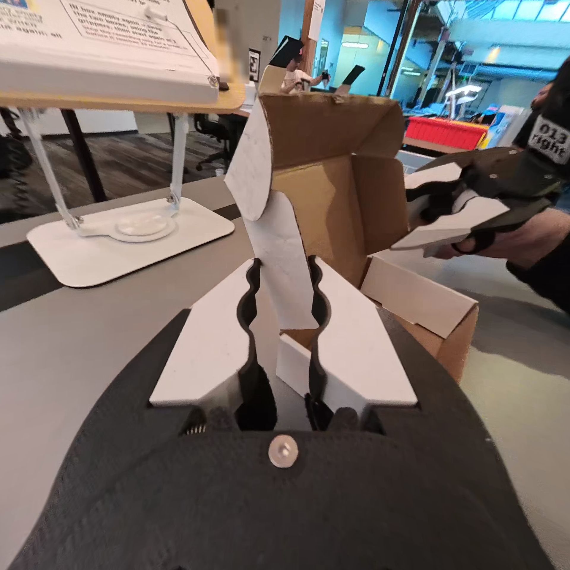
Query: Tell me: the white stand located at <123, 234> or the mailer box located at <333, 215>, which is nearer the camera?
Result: The mailer box
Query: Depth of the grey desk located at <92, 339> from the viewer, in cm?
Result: 20.6 cm
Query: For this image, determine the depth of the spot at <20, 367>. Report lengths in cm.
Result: 18.1 cm
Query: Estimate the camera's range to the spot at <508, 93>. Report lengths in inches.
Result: 179.8 in
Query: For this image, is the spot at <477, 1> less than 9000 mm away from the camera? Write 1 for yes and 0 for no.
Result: 1
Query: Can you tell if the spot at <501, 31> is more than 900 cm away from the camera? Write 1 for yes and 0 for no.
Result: 0
